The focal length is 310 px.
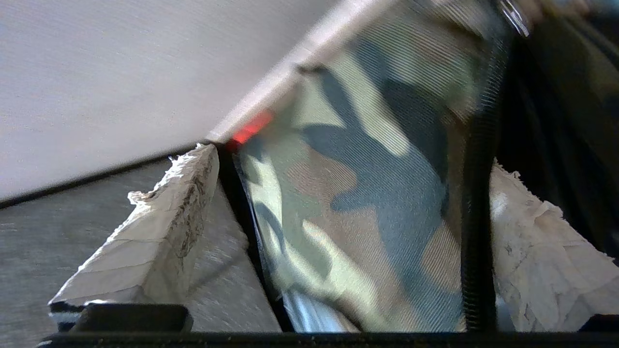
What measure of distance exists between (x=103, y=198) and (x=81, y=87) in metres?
0.372

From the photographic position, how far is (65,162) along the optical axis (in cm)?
41.4

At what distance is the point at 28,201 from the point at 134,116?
0.313 meters

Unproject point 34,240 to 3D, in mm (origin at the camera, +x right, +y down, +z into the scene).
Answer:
(-435, 101, 489)

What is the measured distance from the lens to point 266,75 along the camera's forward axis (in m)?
0.391

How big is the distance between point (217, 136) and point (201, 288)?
1.032ft

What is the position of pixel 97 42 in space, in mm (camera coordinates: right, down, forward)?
(-138, -87, 200)

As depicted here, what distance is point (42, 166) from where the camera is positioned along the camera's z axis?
393 mm

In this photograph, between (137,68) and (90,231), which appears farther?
(90,231)

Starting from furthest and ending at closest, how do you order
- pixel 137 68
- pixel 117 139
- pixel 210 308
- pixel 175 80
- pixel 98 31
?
pixel 210 308 → pixel 117 139 → pixel 175 80 → pixel 137 68 → pixel 98 31

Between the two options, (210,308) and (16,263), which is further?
(210,308)

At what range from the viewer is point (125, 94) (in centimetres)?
29.0

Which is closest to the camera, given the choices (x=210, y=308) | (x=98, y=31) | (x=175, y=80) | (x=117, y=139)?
(x=98, y=31)

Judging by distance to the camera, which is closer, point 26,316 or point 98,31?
point 98,31

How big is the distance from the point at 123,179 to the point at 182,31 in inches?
17.61

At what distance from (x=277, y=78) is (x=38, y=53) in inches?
10.52

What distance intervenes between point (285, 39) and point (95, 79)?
16.8 cm

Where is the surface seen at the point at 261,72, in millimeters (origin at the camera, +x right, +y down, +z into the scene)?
(-59, -126, 377)

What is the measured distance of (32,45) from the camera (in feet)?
0.593

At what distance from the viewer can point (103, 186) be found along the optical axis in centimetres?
55.7

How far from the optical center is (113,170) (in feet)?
1.869

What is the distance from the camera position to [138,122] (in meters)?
0.377

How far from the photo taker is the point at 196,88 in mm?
344
